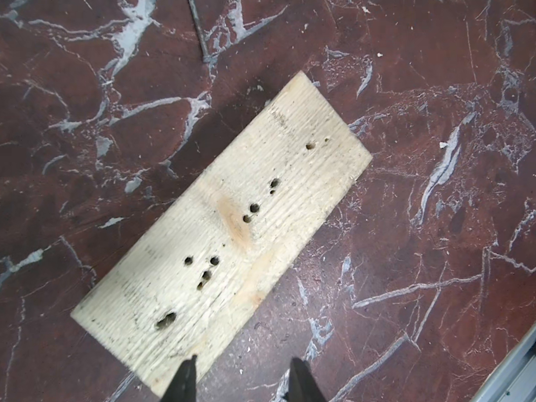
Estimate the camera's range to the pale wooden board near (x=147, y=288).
17.3 cm or so.
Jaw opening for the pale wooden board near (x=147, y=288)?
Approximately 7.8 cm.
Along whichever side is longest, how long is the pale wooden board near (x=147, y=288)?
It measures roughly 19.9 cm.
